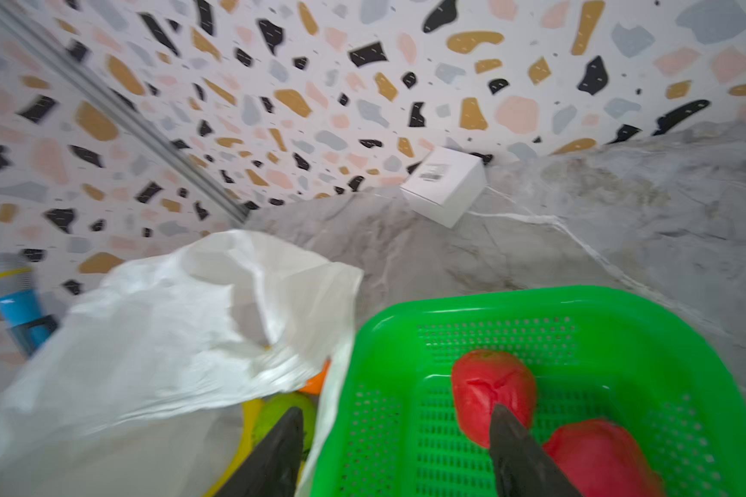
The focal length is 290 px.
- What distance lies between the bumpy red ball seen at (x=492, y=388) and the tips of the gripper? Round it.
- ~6 in
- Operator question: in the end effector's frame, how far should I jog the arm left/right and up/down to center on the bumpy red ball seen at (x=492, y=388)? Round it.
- right: 3 in / down: 4 in
